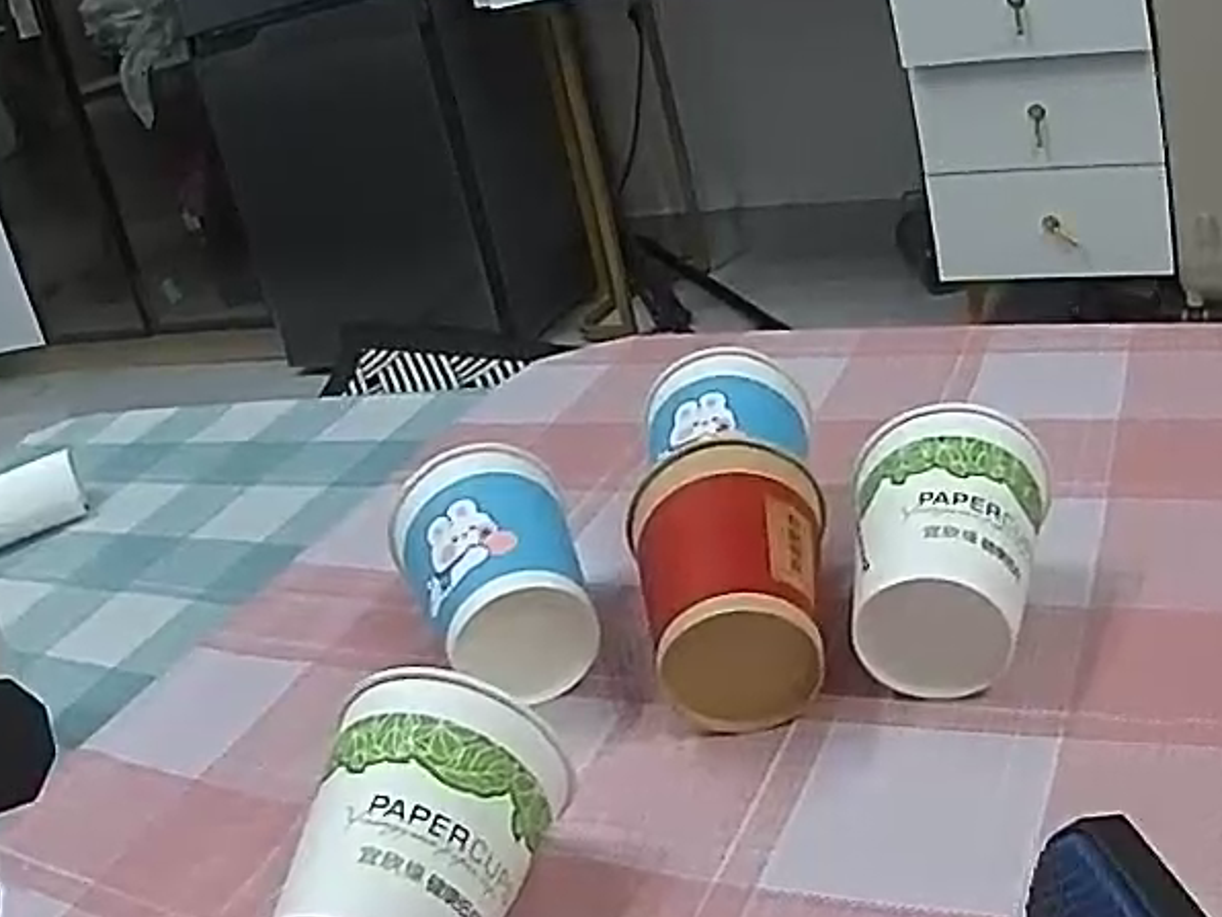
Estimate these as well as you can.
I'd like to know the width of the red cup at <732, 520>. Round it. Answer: 6 cm
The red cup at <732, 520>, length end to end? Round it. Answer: 10 cm
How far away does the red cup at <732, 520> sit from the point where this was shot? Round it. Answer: 42 cm
